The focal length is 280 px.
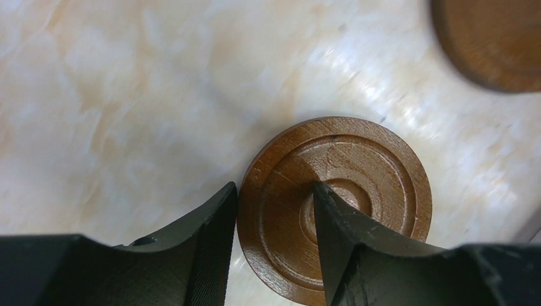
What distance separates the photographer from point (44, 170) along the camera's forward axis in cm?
14.4

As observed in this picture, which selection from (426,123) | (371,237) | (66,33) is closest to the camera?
(371,237)

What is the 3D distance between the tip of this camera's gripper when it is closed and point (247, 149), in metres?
0.026

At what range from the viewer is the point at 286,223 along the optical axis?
14.6 cm

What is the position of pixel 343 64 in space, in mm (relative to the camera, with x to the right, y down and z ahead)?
(37, -48, 149)

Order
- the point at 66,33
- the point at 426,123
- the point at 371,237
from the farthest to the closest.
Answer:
the point at 426,123
the point at 66,33
the point at 371,237

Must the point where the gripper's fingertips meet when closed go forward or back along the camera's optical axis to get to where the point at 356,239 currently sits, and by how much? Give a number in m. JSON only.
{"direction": "back", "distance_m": 0.074}

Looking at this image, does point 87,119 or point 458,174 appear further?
point 458,174

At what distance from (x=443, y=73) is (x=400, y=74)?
0.083 feet

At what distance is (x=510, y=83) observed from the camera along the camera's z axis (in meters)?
0.150

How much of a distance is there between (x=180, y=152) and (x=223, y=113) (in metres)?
0.031

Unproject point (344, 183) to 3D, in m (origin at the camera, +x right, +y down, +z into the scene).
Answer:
(0.037, 0.016, 0.147)

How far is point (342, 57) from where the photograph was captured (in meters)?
0.148

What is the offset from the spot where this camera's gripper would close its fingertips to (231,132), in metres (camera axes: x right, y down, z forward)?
(-0.023, -0.030, 0.000)

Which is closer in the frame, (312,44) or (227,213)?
(227,213)

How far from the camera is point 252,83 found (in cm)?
14.6

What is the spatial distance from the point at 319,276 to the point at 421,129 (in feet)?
0.333

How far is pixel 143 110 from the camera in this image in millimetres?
144

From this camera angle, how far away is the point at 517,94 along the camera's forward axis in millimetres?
160

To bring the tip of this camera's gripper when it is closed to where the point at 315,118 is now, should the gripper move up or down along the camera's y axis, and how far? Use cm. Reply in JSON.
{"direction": "up", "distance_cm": 3.8}

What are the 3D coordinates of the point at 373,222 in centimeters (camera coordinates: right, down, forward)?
(3.3, 2.3, 9.2)

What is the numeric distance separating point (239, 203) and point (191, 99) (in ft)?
0.197

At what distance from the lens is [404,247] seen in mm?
65

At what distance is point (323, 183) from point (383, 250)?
3.15 inches

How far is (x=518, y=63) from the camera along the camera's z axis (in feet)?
0.488

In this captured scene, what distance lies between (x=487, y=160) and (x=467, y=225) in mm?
42
